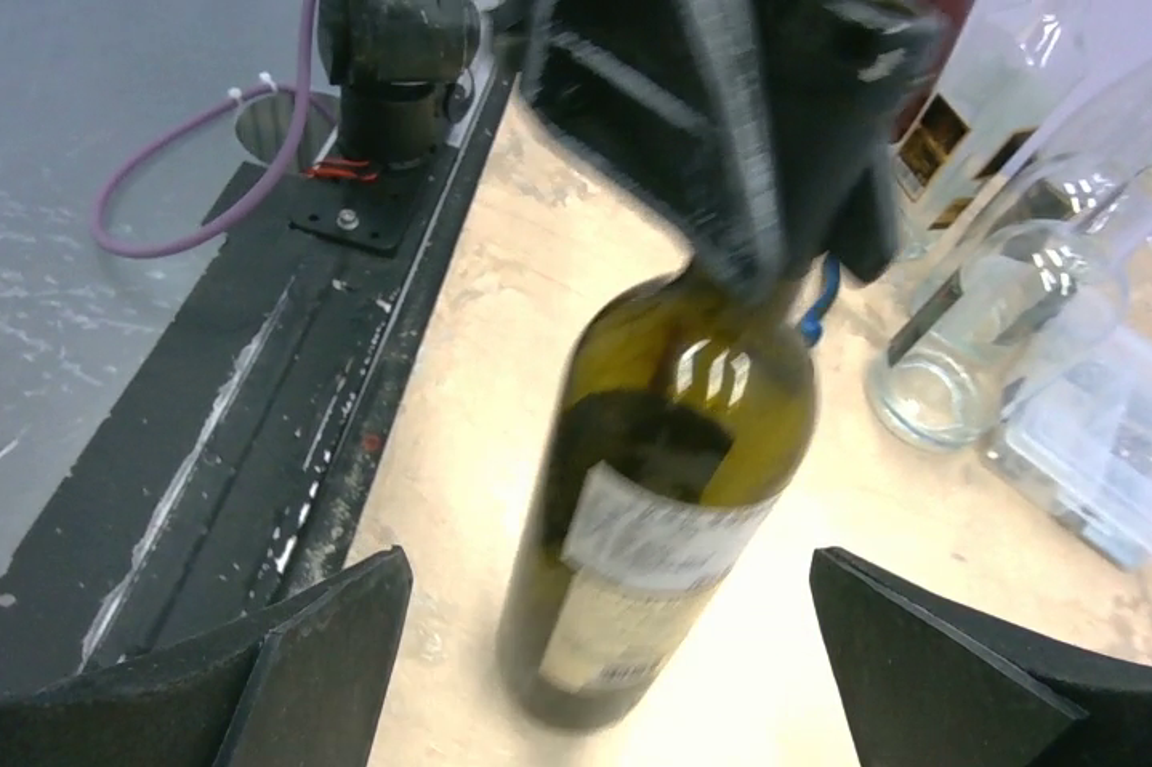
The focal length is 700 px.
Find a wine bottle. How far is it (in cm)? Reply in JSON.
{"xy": [686, 415], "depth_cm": 17.4}
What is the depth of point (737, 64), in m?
0.136
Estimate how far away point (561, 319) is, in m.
0.480
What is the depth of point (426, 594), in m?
0.356
